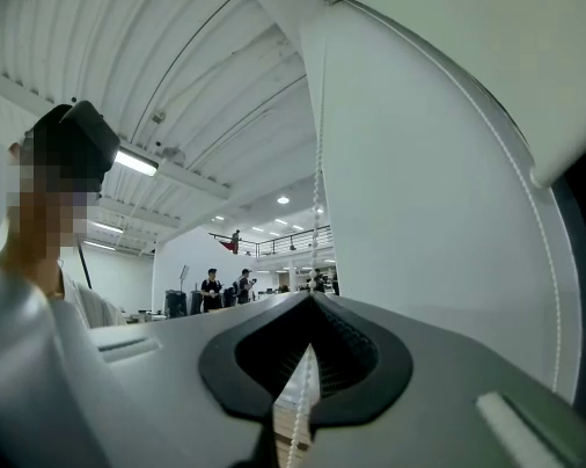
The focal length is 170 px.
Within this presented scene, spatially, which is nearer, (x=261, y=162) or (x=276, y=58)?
(x=276, y=58)

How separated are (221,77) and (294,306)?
1.40 m

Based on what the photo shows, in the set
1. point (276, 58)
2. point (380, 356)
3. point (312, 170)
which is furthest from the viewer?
point (312, 170)

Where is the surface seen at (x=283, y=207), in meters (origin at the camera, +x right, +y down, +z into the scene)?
(-0.206, -0.530, 3.549)

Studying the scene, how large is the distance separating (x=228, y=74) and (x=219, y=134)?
57.6cm

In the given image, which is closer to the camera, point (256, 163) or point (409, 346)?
point (409, 346)

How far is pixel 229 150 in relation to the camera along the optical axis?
61.55 inches

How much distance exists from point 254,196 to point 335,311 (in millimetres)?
2080

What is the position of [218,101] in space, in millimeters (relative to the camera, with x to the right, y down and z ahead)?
(-588, -957, 1047)

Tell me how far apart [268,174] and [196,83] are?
1.10m

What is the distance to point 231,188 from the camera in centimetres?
214.6

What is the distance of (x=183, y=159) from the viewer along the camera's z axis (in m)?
1.23

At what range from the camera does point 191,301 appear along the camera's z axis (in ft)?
11.89

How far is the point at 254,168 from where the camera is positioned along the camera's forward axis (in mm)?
1868

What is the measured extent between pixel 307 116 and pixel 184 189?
1.86 m

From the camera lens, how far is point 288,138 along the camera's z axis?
1.46 metres

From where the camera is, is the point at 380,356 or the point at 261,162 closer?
the point at 380,356

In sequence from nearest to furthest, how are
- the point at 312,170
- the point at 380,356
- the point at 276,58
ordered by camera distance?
the point at 380,356 < the point at 276,58 < the point at 312,170

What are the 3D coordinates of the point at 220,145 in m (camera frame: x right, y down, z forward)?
(-0.706, -0.816, 1.489)

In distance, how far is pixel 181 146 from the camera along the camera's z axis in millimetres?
1442

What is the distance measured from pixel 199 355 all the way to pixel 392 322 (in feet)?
0.27

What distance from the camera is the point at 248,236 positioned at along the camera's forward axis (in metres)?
4.21

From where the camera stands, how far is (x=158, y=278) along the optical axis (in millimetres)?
3392
